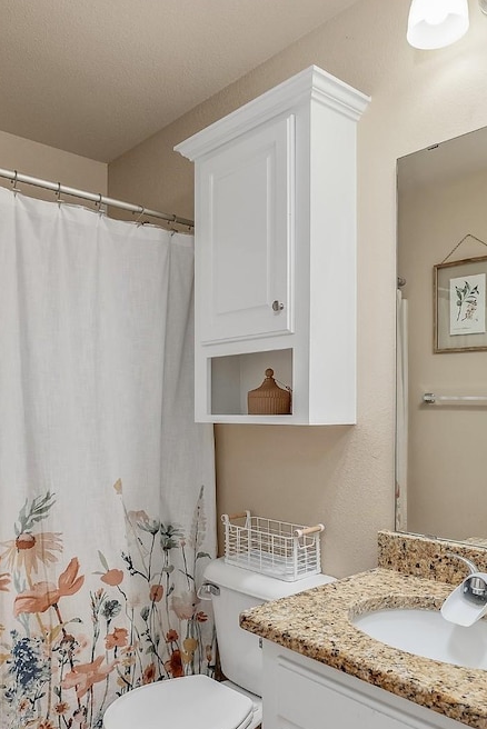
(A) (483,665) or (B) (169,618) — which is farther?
(B) (169,618)

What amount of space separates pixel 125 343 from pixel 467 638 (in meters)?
1.34

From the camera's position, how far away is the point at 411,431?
5.20ft

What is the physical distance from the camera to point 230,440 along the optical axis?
218 centimetres

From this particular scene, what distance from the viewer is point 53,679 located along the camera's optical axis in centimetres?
174

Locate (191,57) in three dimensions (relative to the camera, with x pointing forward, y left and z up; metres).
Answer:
(2.04, 0.17, 1.00)

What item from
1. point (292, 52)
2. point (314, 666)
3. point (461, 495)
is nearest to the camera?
point (314, 666)

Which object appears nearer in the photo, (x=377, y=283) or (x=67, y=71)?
(x=377, y=283)

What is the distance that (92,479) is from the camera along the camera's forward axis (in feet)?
6.18

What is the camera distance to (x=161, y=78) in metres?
2.15

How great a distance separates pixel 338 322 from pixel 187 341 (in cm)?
69

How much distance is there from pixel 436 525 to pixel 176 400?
3.32ft

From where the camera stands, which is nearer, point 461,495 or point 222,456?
point 461,495

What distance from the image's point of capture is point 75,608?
71.0 inches

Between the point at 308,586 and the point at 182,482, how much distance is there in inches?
24.9

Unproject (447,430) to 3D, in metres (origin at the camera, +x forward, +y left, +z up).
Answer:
(1.52, -0.52, -0.17)

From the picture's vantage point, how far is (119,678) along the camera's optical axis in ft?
6.18

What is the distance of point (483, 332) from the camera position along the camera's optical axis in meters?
1.46

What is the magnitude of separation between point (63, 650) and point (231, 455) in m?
0.88

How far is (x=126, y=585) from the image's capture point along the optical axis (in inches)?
76.0

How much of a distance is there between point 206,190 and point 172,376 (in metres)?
0.64

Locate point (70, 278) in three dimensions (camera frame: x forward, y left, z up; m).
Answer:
(1.90, 0.56, 0.27)

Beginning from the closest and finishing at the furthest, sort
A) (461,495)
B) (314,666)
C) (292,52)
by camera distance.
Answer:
1. (314,666)
2. (461,495)
3. (292,52)
